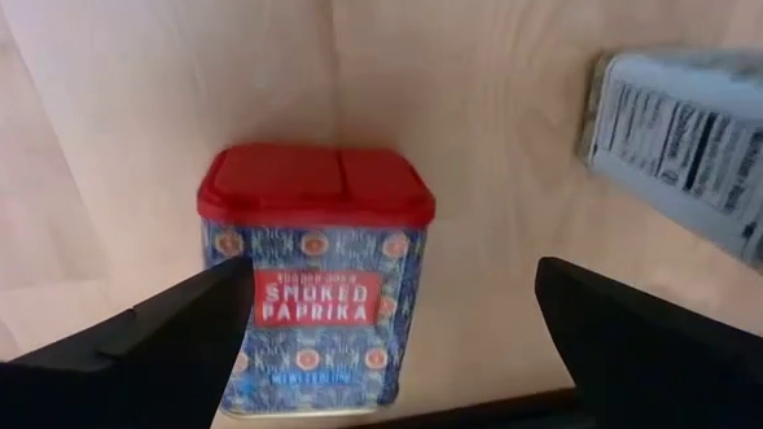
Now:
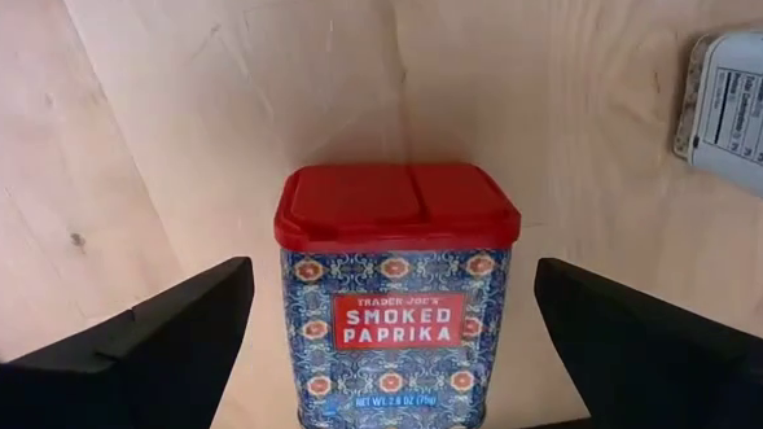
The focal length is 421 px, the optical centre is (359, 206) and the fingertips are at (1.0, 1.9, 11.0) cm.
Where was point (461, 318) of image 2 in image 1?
[377, 297]
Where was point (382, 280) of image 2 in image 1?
[301, 257]
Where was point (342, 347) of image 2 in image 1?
[261, 324]
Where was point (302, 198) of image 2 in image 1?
[227, 173]
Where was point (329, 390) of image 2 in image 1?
[246, 367]
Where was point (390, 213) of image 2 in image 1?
[314, 190]
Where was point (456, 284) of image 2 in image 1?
[373, 264]
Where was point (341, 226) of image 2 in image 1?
[264, 200]
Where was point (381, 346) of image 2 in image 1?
[299, 323]
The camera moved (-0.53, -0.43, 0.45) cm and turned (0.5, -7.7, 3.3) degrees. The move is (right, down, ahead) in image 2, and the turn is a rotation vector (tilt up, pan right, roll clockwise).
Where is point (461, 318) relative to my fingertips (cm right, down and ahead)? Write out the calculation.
In image 1: (377, 297)
Lens distortion: small
With the camera's turn undone = (377, 297) rotated by (-0.5, 7.7, -3.3) degrees = (440, 299)
Disparity in x = 440 - 461 = -21 px
Pixels from centre = 440 - 359 = 81 px
Depth = (focal length * move right - pixels from centre * move ahead) / disparity = (421 * (-0.53) - 81 * 0.45) / (-21) = (-223.13 - 36.45) / (-21) = -259.58 / (-21) = 12.4 cm
Right of the camera = (x - centre x) * depth / focal length = (461 - 359) * 12.4 / 421 = 3.0 cm
Down from the camera = (y - centre y) * depth / focal length = (318 - 206) * 12.4 / 421 = 3.3 cm
From the fingertips = (right, down, depth) - fingertips = (3.0, 3.3, 12.4) - (1.0, 1.9, 11.0) = (2.0, 1.4, 1.4) cm
Between the fingers? no
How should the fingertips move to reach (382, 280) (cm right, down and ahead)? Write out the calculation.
In image 1: (301, 257)
Lens distortion: small
With the camera's turn undone = (301, 257) rotated by (-0.5, 7.7, -3.3) degrees = (361, 262)
Disparity in x = 361 - 382 = -21 px
Pixels from centre = 361 - 359 = 2 px
Depth = (focal length * move right - pixels from centre * move ahead) / disparity = (421 * (-0.53) - 2 * 0.45) / (-21) = (-223.13 - 0.9) / (-21) = -224.03 / (-21) = 10.7 cm
Right of the camera = (x - centre x) * depth / focal length = (382 - 359) * 10.7 / 421 = 0.6 cm
Down from the camera = (y - centre y) * depth / focal length = (280 - 206) * 10.7 / 421 = 1.9 cm
From the fingertips = (right, down, depth) - fingertips = (0.6, 1.9, 10.7) - (1.0, 1.9, 11.0) = (-0.4, 0.0, -0.3) cm
Between the fingers? yes
